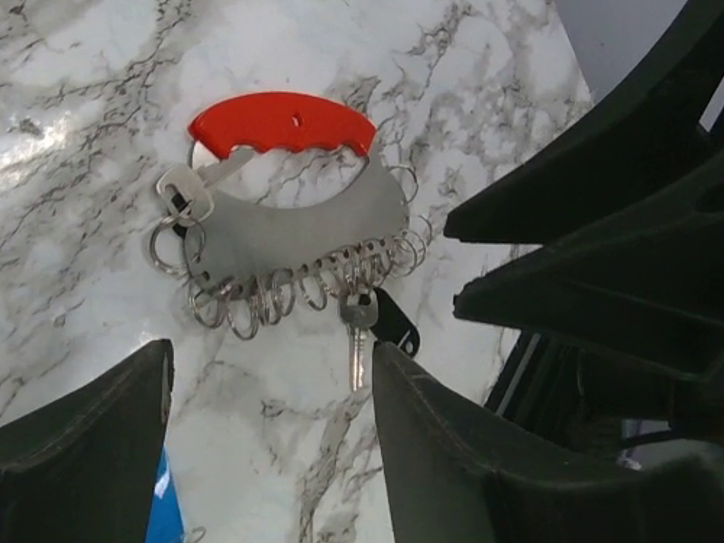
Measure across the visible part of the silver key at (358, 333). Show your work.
Physical size ≈ 5.1 cm
Edge pixels: (358, 291), (358, 390)
Size in the image = 390 − 291 = 99 px
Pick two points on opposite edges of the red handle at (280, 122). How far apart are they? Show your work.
Physical size ≈ 2.8 cm
Edge pixels: (280, 91), (281, 146)
Size in the image = √((281 − 280)² + (146 − 91)²) = 55 px
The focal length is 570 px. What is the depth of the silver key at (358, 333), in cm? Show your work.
Depth = focal length × physical size ÷ size in the image = 570 × 5.1 ÷ 99 = 29.4 cm
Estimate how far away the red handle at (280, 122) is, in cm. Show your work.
Depth = focal length × physical size ÷ size in the image = 570 × 2.8 ÷ 55 = 29.0 cm
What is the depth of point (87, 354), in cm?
20.6
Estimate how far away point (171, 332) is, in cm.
22.9
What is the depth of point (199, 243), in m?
0.239
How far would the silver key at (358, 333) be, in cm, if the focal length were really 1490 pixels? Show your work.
Depth = focal length × physical size ÷ size in the image = 1490 × 5.1 ÷ 99 = 76.8 cm
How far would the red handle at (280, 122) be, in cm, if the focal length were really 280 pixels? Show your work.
Depth = focal length × physical size ÷ size in the image = 280 × 2.8 ÷ 55 = 14.3 cm
